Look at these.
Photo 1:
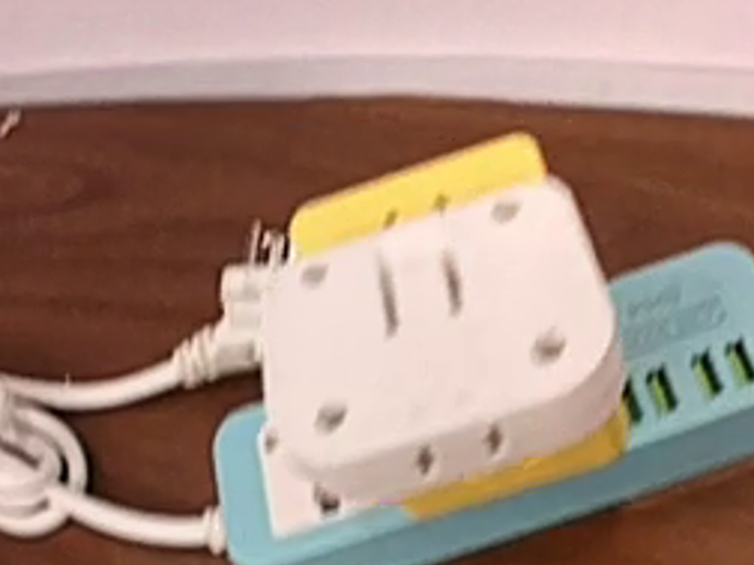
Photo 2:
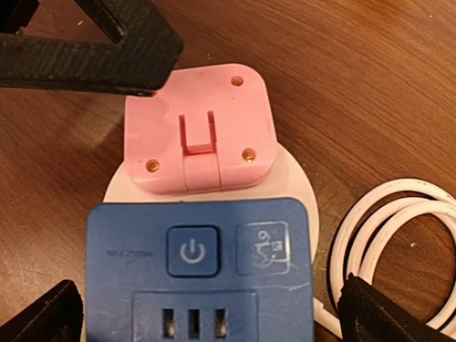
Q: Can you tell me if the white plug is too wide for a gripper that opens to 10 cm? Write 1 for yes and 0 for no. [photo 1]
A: 0
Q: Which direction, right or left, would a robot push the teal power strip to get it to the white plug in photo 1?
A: left
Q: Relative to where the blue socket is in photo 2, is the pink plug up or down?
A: up
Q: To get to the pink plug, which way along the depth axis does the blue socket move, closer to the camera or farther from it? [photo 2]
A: farther
